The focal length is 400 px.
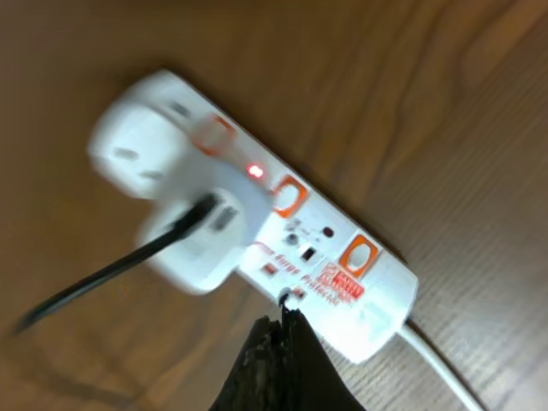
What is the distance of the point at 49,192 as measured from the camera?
26.8cm

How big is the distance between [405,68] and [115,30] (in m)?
0.178

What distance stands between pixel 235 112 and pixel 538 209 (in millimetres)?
195

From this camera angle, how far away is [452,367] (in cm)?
26.9

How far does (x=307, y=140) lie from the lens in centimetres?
24.7

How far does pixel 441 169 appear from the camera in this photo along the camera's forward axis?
0.244m

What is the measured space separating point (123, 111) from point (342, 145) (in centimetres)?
13.1

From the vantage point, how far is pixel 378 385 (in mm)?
276

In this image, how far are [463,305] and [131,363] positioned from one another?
23.5 cm

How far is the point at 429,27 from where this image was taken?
9.03 inches

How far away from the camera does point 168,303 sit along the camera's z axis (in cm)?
27.7

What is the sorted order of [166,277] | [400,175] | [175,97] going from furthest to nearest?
[166,277] > [400,175] > [175,97]

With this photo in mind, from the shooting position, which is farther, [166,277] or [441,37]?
[166,277]

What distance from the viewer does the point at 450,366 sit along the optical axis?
0.883ft

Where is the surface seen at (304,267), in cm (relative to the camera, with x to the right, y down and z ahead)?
(1.8, 3.7, 23.6)

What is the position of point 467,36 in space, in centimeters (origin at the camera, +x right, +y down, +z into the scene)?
(11.1, -9.7, 22.9)

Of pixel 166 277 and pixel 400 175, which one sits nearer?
pixel 400 175

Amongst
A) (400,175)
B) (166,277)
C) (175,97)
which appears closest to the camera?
(175,97)

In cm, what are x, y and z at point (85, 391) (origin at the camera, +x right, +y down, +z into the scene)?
(-14.3, 14.2, 29.9)

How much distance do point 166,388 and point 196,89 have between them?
21.3cm

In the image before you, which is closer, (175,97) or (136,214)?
(175,97)

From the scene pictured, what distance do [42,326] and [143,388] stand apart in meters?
0.087

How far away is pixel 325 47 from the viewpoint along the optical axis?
236 millimetres
